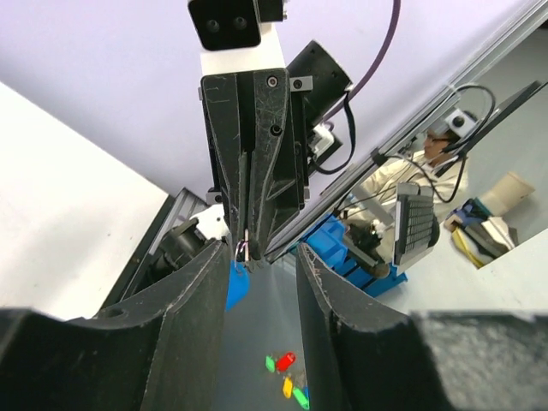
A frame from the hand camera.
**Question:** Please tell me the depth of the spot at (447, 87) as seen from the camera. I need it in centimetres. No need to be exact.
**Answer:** 69 centimetres

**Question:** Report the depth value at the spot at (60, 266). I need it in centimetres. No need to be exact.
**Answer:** 52 centimetres

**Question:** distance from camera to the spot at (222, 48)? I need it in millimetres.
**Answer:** 235 millimetres

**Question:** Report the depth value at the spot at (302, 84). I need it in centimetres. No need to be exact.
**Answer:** 23 centimetres

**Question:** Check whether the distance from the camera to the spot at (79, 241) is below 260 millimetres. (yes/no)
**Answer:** No

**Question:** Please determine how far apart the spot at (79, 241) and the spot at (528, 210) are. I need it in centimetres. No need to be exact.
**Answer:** 300 centimetres

